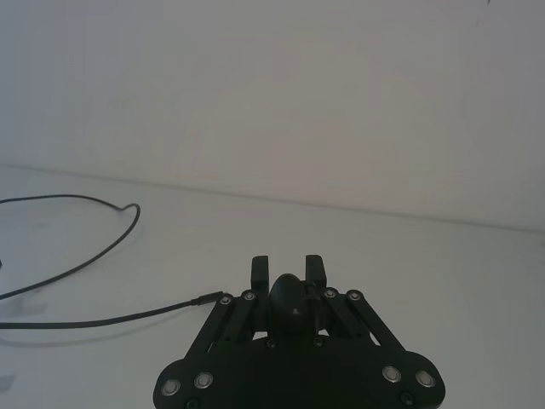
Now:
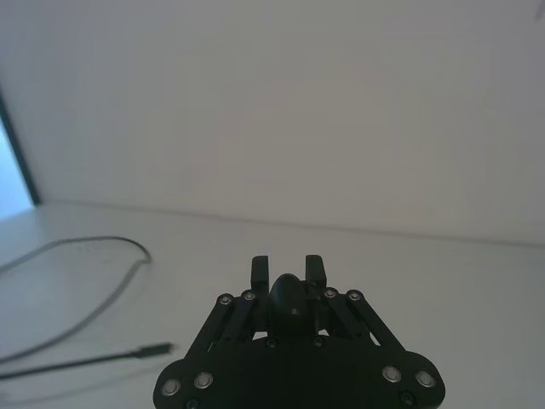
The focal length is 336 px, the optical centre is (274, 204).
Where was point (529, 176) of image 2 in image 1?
[471, 157]
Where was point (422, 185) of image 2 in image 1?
[375, 160]
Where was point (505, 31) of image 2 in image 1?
[460, 12]
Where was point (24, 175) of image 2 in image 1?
out of view
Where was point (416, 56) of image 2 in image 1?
[377, 28]
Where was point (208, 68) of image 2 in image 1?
[162, 22]
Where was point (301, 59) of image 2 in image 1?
[263, 21]
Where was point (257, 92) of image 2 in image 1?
[215, 53]
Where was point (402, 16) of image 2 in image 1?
out of view
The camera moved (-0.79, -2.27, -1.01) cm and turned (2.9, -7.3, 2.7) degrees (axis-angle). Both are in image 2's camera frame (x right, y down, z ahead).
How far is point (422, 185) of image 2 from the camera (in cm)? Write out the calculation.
Match in image 1: (375, 160)
Lens distortion: small
Without the rotation = (375, 160) rotated by (-2.9, 7.3, -2.7) degrees = (421, 170)
Shift in y = 170 - 185 = -15 px
Pixels from centre = 170 - 204 = -34 px
Depth = (focal length · move down - pixels from centre · move ahead) / shift = (336 · (-2.27) - (-34) · (-1.01)) / (-15) = (-762.72 - 34.34) / (-15) = -797.06 / (-15) = 53.1 cm
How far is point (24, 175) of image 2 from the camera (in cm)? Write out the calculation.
Match in image 1: out of view, so can't triangulate
Depth by eye ≈ 86.0 cm
